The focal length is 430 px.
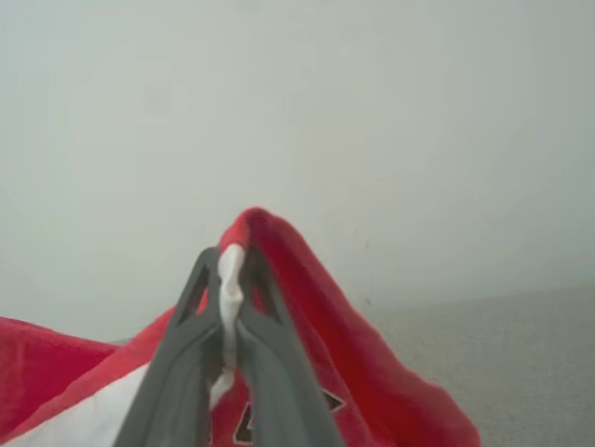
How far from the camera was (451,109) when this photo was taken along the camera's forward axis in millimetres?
488

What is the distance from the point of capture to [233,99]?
1.827ft

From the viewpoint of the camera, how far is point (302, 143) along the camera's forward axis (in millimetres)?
558

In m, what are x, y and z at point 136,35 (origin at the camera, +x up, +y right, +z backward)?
(0.255, -0.218, -0.550)

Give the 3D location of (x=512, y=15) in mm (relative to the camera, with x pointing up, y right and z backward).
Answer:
(202, 208, -431)

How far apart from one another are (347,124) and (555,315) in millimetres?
293

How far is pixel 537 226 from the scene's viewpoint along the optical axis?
52.4 cm

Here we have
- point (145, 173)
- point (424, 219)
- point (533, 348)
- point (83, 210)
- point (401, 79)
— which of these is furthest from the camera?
point (83, 210)

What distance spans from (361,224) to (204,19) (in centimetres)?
33.4

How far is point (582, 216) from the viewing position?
50.3cm

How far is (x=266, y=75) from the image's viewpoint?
0.528 m

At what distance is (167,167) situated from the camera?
2.105 feet

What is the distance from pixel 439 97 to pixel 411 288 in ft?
0.862

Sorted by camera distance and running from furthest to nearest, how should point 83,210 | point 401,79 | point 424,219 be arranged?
1. point 83,210
2. point 424,219
3. point 401,79

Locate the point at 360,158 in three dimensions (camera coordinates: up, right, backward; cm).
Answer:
(8.1, 7.8, -54.6)

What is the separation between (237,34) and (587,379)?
0.476 metres

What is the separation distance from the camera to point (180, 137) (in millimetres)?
610

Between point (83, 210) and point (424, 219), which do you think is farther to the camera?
point (83, 210)

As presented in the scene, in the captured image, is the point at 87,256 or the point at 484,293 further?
the point at 87,256

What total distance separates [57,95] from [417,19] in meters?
0.539

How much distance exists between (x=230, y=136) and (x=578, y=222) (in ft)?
1.405

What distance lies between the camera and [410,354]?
1.254 ft

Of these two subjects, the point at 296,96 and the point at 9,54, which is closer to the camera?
the point at 296,96
